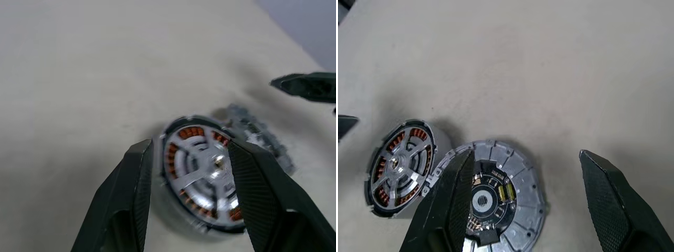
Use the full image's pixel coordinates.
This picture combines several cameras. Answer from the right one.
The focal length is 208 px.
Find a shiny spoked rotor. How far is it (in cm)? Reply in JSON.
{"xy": [399, 167], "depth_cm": 18.5}
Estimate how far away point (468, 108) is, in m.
0.210
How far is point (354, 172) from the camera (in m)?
0.250
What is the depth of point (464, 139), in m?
0.197
